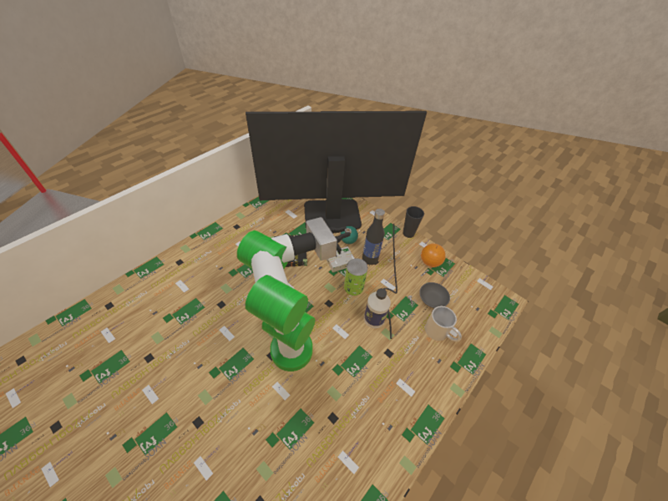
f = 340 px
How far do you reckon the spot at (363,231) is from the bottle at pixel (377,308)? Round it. 42 cm
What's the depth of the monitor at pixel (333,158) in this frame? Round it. 113 cm
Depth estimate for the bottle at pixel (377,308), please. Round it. 96 cm
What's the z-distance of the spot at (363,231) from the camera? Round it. 131 cm
